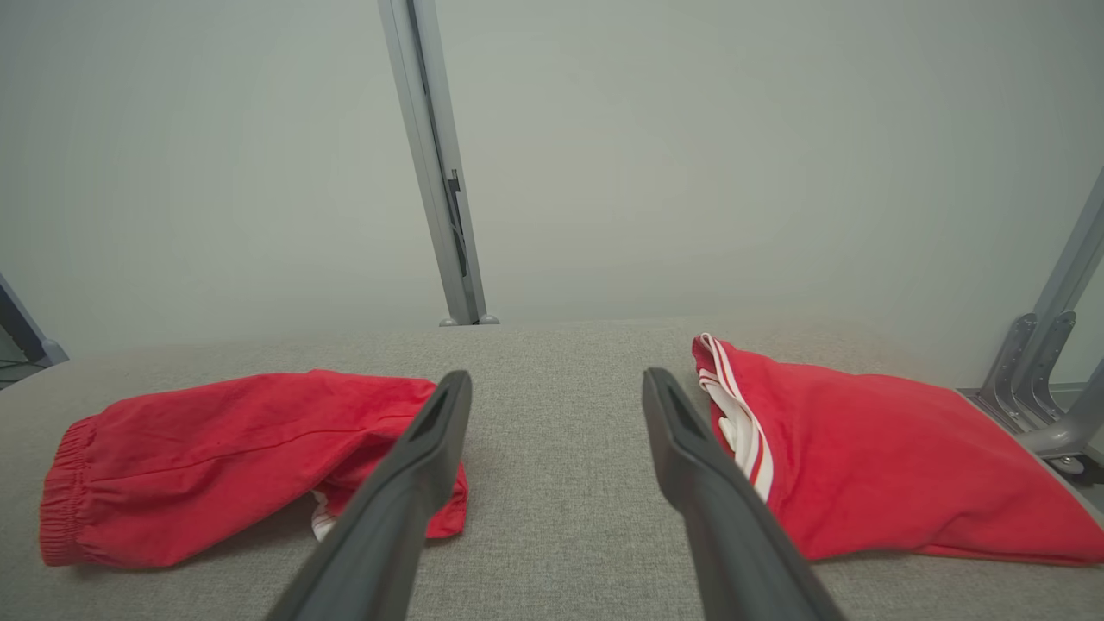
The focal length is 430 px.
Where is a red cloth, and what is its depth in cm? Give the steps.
Location: (190, 460)
Edge pixels: (222, 382), (248, 525)
Apparent size = √((248 − 222)² + (525 − 382)²) = 145 px
Real size ≈ 8.8 cm
Depth = focal length × real size / apparent size = 430 × 8.8 / 145 = 26.1 cm
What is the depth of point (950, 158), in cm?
60.1
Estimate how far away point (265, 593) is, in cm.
22.5
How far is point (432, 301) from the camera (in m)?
0.804
